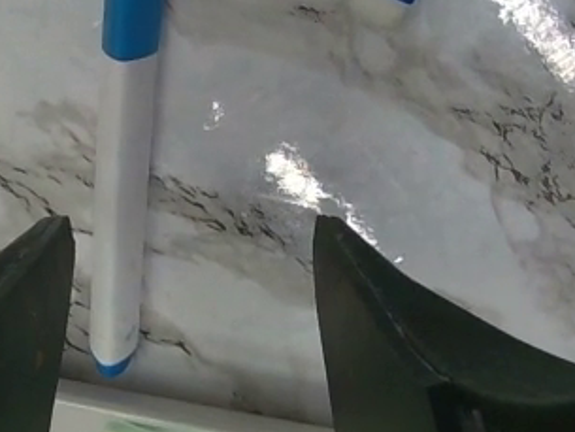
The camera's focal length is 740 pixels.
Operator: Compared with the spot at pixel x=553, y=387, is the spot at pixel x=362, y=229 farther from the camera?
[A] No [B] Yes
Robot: B
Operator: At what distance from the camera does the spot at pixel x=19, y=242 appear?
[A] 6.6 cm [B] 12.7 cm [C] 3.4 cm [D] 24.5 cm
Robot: B
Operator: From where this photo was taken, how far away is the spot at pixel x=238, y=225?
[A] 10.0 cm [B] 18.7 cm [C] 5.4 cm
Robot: B
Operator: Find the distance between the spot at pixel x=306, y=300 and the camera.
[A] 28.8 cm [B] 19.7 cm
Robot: B
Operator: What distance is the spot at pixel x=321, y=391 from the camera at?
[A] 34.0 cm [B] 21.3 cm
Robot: B
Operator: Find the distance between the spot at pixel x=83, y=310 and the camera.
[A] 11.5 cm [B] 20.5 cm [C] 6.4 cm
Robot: B
